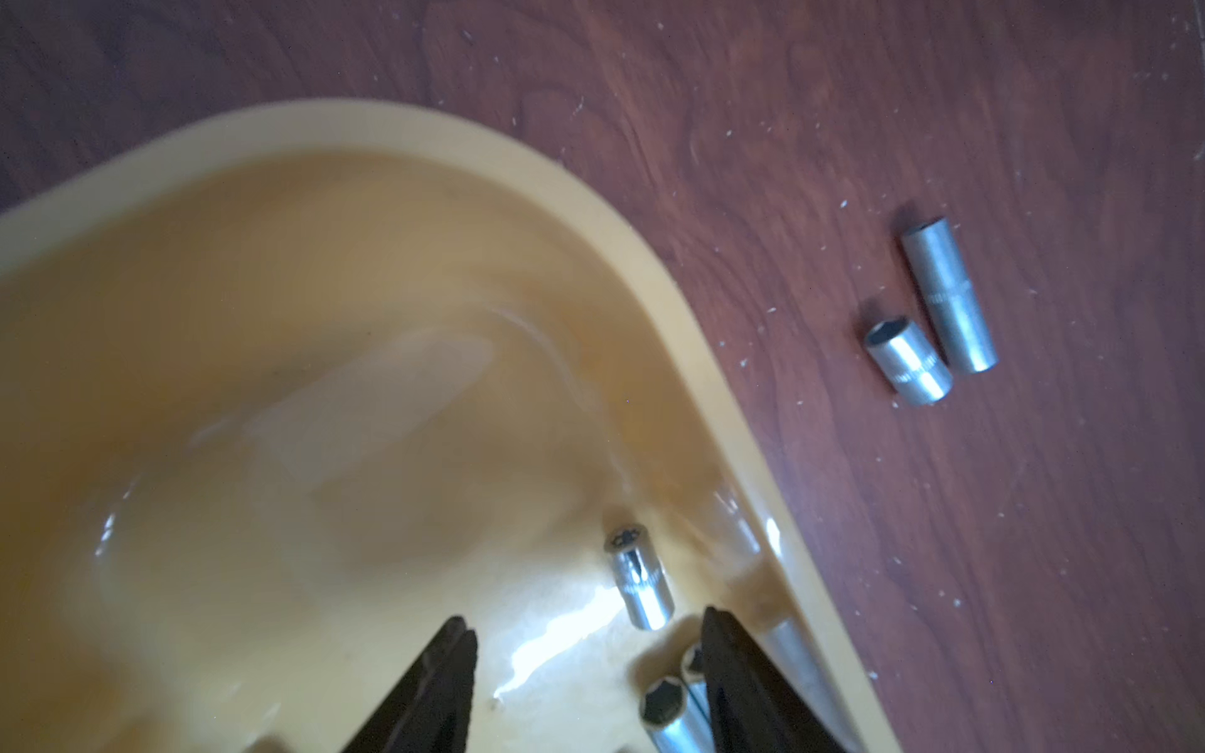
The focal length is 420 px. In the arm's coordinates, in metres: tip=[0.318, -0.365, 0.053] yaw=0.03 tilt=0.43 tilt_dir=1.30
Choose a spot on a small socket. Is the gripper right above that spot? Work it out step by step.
Small socket: pixel (638, 577)
Going straight down, the gripper lands at: (581, 549)
Gap right in the picture: about 0.017 m
Gap up in the picture: about -0.006 m
Picture right, in the arm's axes = (cos(yaw), sin(yaw)) = (cos(0.03), sin(0.03)) = (1.000, 0.030)
Picture up, in the arm's axes = (-sin(yaw), cos(yaw)) = (-0.030, 1.000)
Move = gap right * picture right + gap up * picture up = 0.017 * (1.000, 0.030) + (-0.006) * (-0.030, 1.000) = (0.017, -0.005) m
Target = tip + move = (0.318, -0.365) + (0.017, -0.005) = (0.335, -0.370) m
Length of the move = sqrt(0.017^2 + (-0.005)^2) = 0.018 m
Lined up (within 0.02 m)? 0.018 < 0.02, so yes
